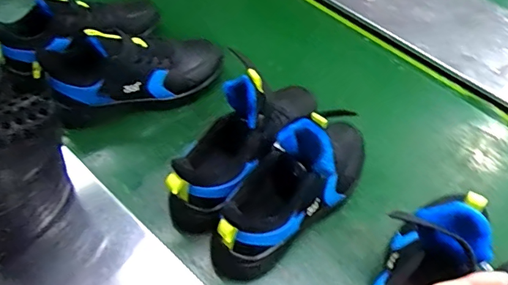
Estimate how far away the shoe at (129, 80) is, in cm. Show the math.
Edges: (48, 85), (218, 46)
Physical size across the line of sight ≈ 26.6 cm
Size in the image = √((218 - 48)² + (85 - 46)²) = 174 px
Focal length ≈ 470 px
Distance from the camera = focal length × physical size / size in the image = 470 × 26.6 / 174 = 71.9 cm
